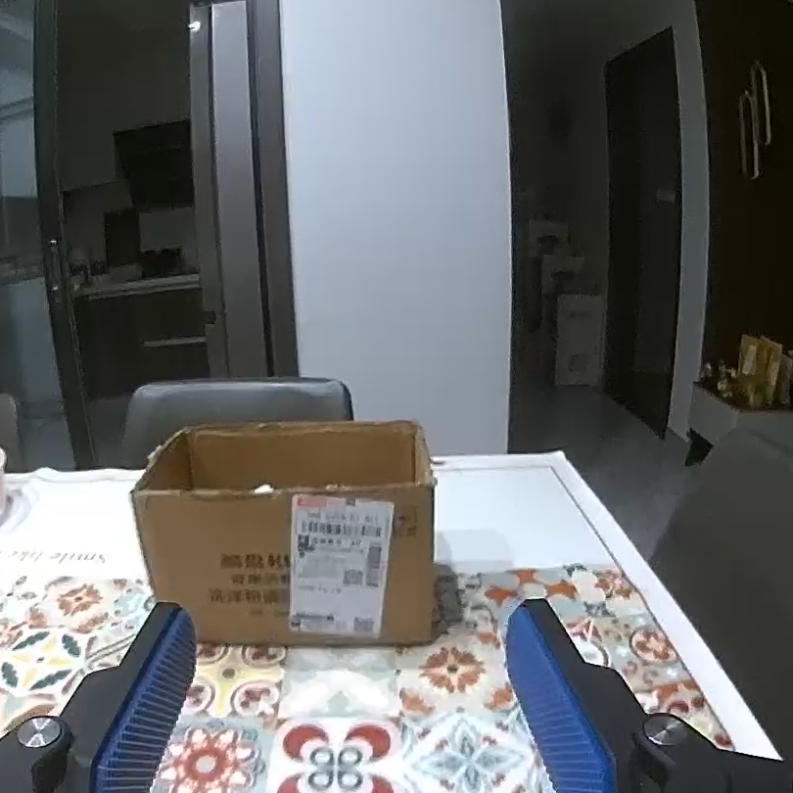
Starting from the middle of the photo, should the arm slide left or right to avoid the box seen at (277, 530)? Right
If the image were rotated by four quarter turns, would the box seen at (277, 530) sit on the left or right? Left
